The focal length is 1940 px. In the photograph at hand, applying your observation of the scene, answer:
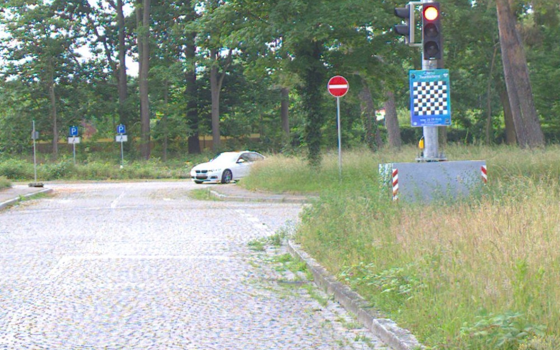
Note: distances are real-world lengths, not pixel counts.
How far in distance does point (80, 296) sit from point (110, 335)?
363 centimetres

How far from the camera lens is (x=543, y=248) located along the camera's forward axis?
43.9ft

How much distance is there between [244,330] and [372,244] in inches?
209

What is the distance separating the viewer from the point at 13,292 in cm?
1967

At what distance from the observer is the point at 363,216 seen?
25681 mm

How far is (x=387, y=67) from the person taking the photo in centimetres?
6102

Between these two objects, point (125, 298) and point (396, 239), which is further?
point (396, 239)

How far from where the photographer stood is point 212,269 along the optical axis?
23.6m

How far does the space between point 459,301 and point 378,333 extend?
1.80m

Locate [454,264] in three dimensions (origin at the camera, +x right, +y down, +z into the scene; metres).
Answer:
(1.51, 0.77, 17.00)

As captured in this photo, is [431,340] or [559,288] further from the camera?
[431,340]

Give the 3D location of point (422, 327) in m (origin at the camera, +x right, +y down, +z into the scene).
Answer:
(1.13, 1.19, 15.37)

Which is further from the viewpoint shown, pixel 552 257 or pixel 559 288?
pixel 552 257

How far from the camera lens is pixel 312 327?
654 inches

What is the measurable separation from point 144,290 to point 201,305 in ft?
5.62

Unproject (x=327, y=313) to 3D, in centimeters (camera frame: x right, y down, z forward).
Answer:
(44, 130, 1848)

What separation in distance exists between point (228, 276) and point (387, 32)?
37592mm

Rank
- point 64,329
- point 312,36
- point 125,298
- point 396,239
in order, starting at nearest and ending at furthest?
1. point 64,329
2. point 125,298
3. point 396,239
4. point 312,36

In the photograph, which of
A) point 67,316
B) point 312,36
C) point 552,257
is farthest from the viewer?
point 312,36

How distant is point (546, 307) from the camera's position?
42.6 ft

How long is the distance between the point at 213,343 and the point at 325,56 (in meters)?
45.0

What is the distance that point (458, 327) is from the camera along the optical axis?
1423cm

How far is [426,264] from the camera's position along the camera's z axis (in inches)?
697
